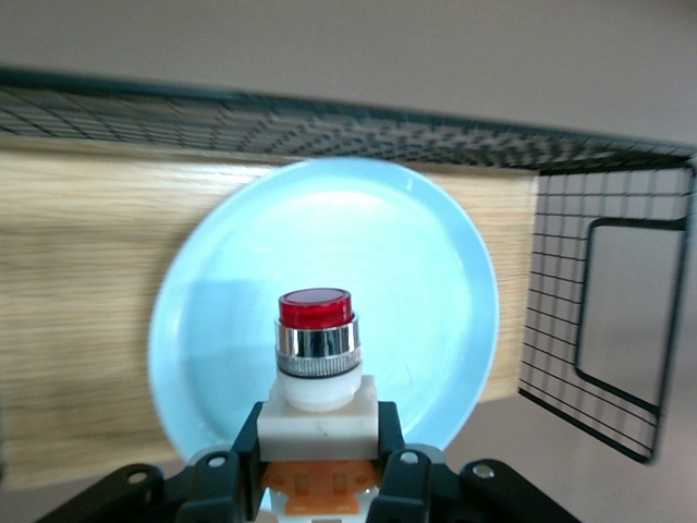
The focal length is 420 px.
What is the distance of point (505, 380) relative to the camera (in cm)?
34.1

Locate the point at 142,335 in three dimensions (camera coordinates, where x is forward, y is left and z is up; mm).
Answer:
(235, 118, -39)

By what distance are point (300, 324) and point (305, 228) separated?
123 millimetres

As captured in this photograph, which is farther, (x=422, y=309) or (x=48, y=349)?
(x=422, y=309)

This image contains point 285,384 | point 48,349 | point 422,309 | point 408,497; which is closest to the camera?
point 408,497

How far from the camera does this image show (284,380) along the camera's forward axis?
0.134 meters

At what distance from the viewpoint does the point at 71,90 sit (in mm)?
127

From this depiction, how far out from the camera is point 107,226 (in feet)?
0.716

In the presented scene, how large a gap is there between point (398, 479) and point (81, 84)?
14.3 centimetres

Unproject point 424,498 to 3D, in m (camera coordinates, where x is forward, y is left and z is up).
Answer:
(0.095, -0.016, -0.052)

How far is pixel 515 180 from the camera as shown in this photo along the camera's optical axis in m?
0.314

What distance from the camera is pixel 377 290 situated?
0.874 ft

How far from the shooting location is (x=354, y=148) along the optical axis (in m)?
0.230

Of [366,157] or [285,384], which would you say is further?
[366,157]

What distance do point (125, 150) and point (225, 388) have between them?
138 millimetres

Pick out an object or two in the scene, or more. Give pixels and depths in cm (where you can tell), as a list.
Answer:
- board [65, 316]
- red button [316, 360]: 13.0 cm
- plate [425, 271]: 27.2 cm

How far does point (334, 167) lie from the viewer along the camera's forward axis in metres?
0.236

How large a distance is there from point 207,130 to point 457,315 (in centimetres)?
19.1
